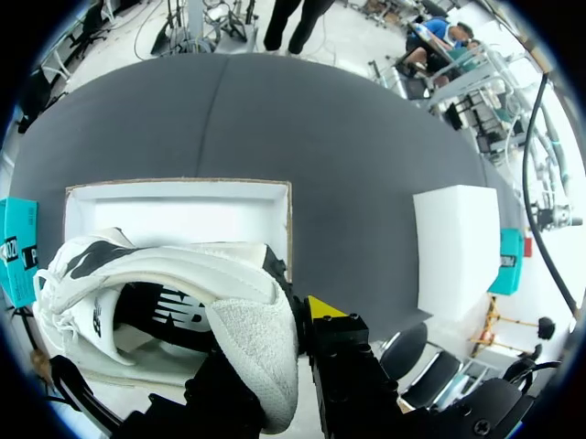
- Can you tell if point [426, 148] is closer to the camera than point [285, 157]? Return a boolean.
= False
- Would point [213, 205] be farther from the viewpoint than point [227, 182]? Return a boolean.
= True
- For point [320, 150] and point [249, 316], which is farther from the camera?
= point [320, 150]
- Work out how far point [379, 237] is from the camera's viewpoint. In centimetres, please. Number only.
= 37.9
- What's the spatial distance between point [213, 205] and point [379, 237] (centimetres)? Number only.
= 32.7
